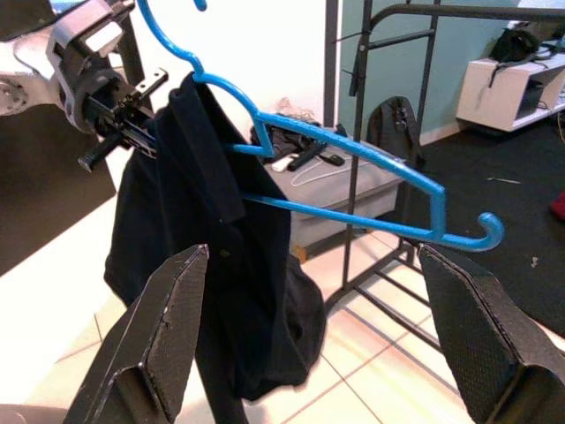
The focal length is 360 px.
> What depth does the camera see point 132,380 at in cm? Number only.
6.6
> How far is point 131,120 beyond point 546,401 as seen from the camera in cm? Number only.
23.3
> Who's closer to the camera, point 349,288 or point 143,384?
point 143,384
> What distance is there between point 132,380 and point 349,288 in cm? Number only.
105.0
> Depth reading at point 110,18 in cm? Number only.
27.1
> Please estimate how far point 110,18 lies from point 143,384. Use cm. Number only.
28.7
